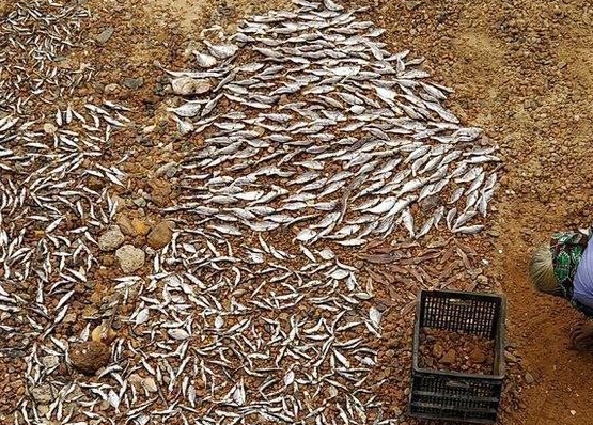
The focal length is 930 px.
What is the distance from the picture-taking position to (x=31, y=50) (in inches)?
237

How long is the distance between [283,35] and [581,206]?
7.06 feet

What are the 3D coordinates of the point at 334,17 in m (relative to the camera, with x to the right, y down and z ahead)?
(0.25, -1.27, 6.16)

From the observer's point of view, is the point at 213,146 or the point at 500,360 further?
the point at 213,146

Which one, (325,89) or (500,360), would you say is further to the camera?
(325,89)

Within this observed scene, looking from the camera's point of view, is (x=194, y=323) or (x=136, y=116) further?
(x=136, y=116)

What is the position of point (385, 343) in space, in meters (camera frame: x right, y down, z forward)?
(0.46, 0.67, 4.75)

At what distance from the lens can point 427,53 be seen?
6042 mm

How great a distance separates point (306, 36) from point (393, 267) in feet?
5.86

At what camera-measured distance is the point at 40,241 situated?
511cm

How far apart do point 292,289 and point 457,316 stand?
0.89 m

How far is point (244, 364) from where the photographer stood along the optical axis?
468 cm

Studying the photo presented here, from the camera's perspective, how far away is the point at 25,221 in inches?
205

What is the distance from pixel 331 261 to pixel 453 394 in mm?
1084

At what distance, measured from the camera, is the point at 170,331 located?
4767 mm

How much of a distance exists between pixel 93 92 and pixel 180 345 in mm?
1906

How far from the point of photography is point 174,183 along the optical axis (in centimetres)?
534

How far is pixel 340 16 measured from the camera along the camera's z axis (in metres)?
6.17

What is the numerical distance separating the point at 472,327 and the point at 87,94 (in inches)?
109

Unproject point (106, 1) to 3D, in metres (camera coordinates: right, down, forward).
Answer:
(-1.27, -1.41, 6.30)

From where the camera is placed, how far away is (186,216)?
5.21 meters
